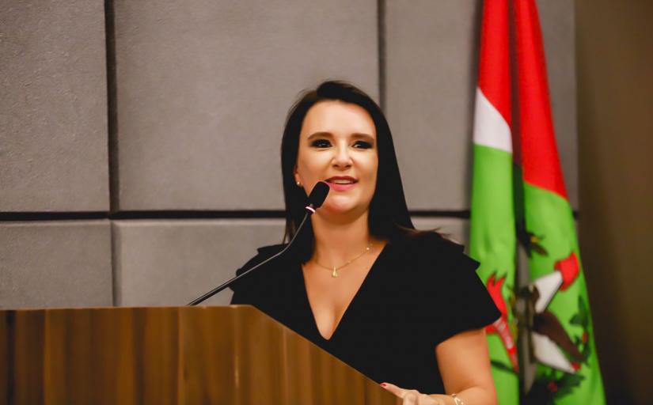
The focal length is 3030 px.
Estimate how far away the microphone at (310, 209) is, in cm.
448.7
